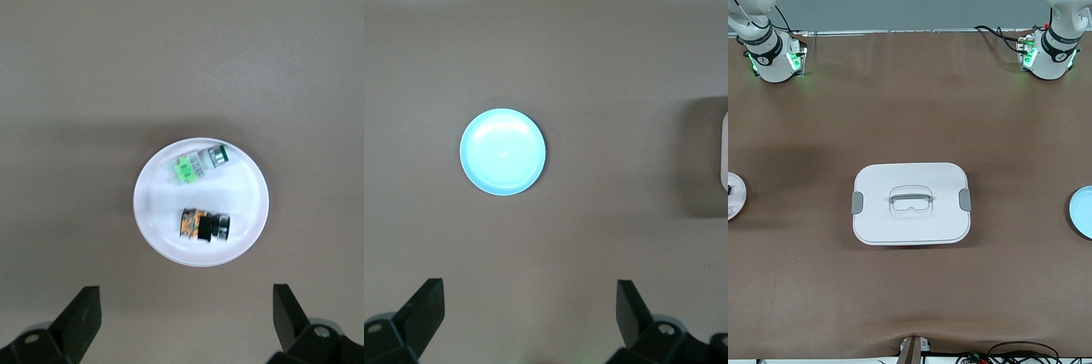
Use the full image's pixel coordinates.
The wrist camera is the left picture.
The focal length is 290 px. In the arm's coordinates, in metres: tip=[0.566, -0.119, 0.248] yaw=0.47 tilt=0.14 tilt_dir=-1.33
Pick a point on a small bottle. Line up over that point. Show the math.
Small bottle: at (204, 226)
Where the gripper would land: (201, 181)
Gap right in the image: about 0.004 m
Gap up in the image: about -0.057 m
Image right, in the arm's axes = (cos(yaw), sin(yaw)) = (cos(0.47), sin(0.47)) = (0.892, 0.453)
Image up, in the arm's axes = (-sin(yaw), cos(yaw)) = (-0.453, 0.892)
Move = gap right * image right + gap up * image up = 0.004 * (0.892, 0.453) + (-0.057) * (-0.453, 0.892) = (0.029, -0.049) m
Target = tip + move = (0.566, -0.119) + (0.029, -0.049) = (0.595, -0.168) m
Distance to move = sqrt(0.029^2 + (-0.049)^2) = 0.057 m
Lined up to begin with (within 0.02 m)? 0.057 >= 0.02, so no
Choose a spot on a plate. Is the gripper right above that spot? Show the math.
Plate: at (158, 216)
Where the gripper would land: (201, 181)
Gap right in the image: about -0.062 m
Gap up in the image: about -0.052 m
Image right, in the arm's axes = (cos(yaw), sin(yaw)) = (cos(0.47), sin(0.47)) = (0.892, 0.453)
Image up, in the arm's axes = (-sin(yaw), cos(yaw)) = (-0.453, 0.892)
Move = gap right * image right + gap up * image up = -0.062 * (0.892, 0.453) + (-0.052) * (-0.453, 0.892) = (-0.032, -0.074) m
Target = tip + move = (0.566, -0.119) + (-0.032, -0.074) = (0.534, -0.193) m
Distance to move = sqrt((-0.032)^2 + (-0.074)^2) = 0.081 m
Lined up (within 0.02 m)? 0.081 >= 0.02, so no
